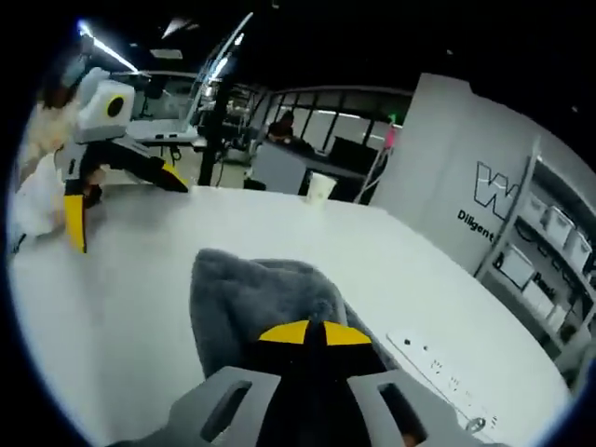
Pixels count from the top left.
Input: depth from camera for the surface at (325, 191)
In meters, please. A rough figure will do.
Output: 0.53 m
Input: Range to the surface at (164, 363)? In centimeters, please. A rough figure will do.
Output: 10 cm
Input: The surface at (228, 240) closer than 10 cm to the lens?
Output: no
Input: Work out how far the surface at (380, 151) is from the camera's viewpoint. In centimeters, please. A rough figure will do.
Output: 225 cm
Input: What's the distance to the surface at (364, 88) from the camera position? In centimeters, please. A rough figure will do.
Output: 294 cm
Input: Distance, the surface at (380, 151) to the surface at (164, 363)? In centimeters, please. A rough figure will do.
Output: 264 cm
